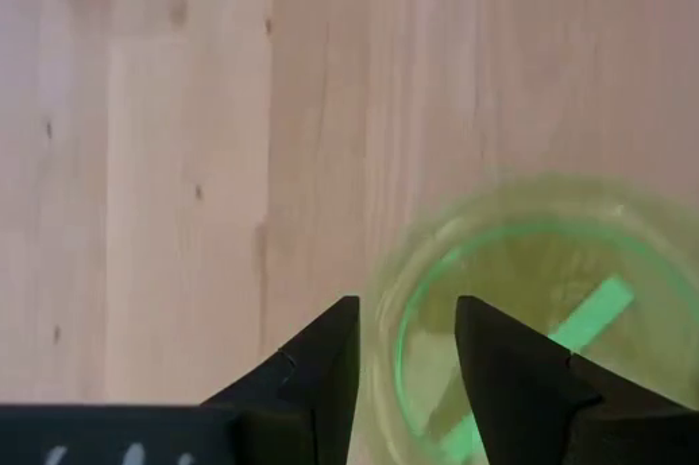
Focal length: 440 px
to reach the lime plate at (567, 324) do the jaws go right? Yep
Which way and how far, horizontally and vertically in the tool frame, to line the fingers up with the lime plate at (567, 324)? Right: 6.8 centimeters, down: 3.1 centimeters
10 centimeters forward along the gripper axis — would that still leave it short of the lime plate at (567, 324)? Nope
